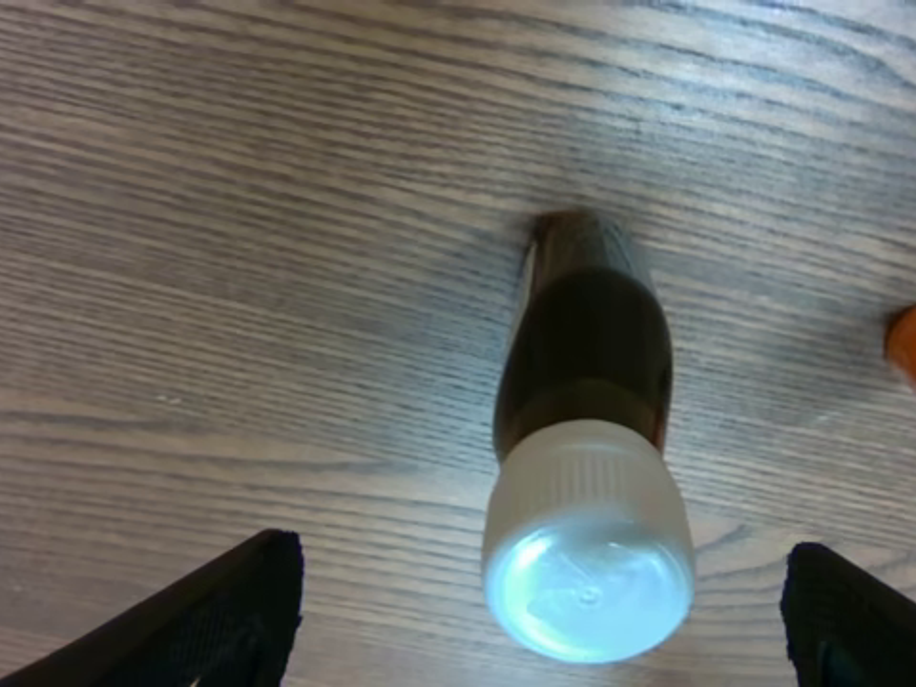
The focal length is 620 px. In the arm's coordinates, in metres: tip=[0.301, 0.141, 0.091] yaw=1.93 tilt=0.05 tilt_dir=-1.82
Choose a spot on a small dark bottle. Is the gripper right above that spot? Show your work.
Small dark bottle: pixel (582, 363)
Where the gripper would land: (534, 564)
Offset right in the image ≈ 0.008 m
Offset up in the image ≈ 0.023 m
Image right, in the arm's axes = (cos(yaw), sin(yaw)) = (cos(1.93), sin(1.93)) = (-0.352, 0.936)
Image up, in the arm's axes = (-sin(yaw), cos(yaw)) = (-0.936, -0.352)
Move = offset right · image right + offset up · image up = 0.008 · (-0.352, 0.936) + 0.023 · (-0.936, -0.352) = (-0.024, -0.001) m
New position = tip + move = (0.301, 0.141) + (-0.024, -0.001) = (0.277, 0.140) m
Distance to move = √((-0.024)² + (-0.001)²) = 0.024 m
Lined up (within 0.02 m)? 0.024 ≥ 0.02, so no
